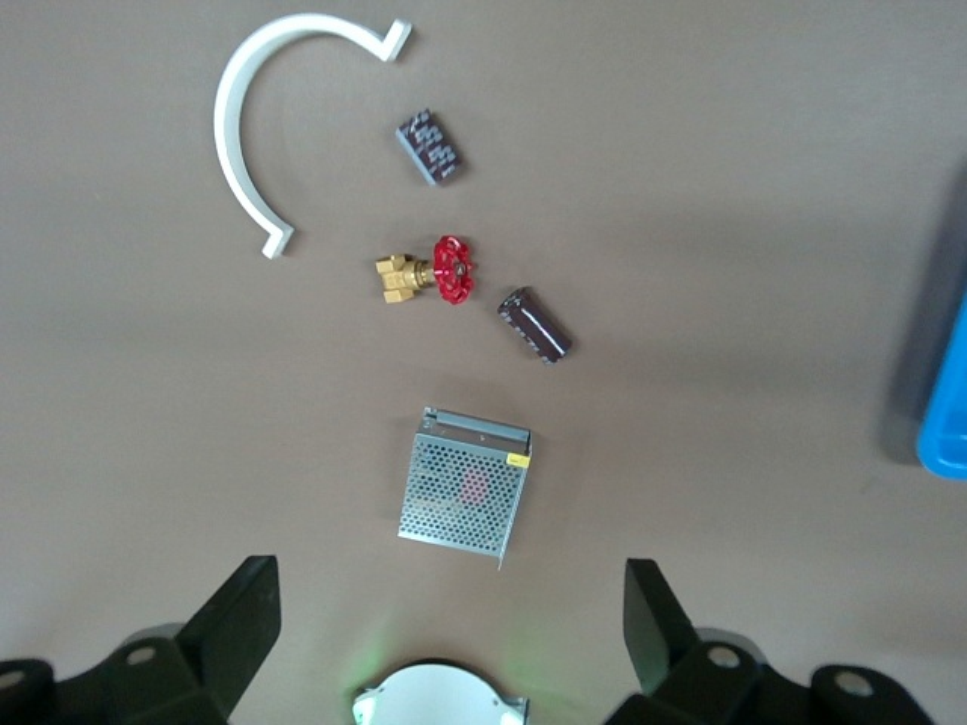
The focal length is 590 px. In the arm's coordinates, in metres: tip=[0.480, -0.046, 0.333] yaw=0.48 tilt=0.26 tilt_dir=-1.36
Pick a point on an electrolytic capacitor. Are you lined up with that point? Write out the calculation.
Electrolytic capacitor: at (537, 325)
Going straight down, the gripper lands at: (503, 313)
Gap right in the picture ≈ 0.027 m
Gap up in the picture ≈ -0.008 m
Picture right, in the arm's axes = (cos(yaw), sin(yaw)) = (cos(0.48), sin(0.48)) = (0.887, 0.462)
Picture up, in the arm's axes = (-sin(yaw), cos(yaw)) = (-0.462, 0.887)
Move = gap right * picture right + gap up * picture up = 0.027 * (0.887, 0.462) + (-0.008) * (-0.462, 0.887) = (0.028, 0.005) m
New position = tip + move = (0.480, -0.046) + (0.028, 0.005) = (0.508, -0.041) m
Distance to move = sqrt(0.028^2 + 0.005^2) = 0.028 m
Lined up (within 0.02 m)? 0.028 >= 0.02, so no
